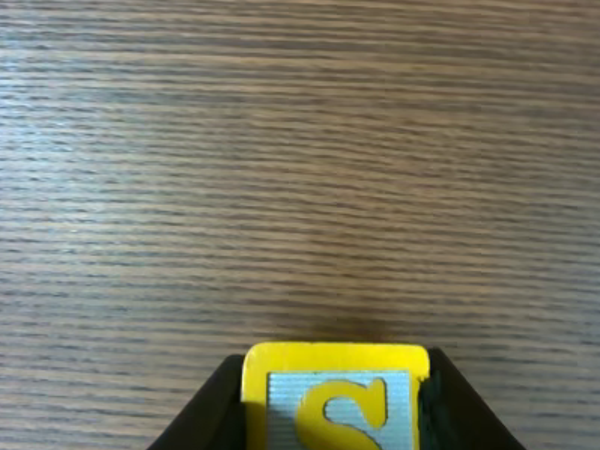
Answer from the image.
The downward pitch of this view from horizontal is 86°.
